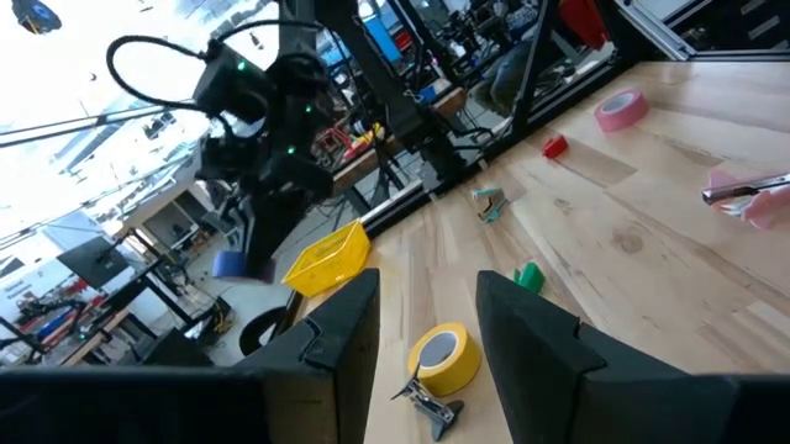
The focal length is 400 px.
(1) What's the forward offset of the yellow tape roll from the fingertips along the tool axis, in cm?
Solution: 19.5
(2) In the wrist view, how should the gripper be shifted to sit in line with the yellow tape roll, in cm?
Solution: right: 3.1, down: 16.7
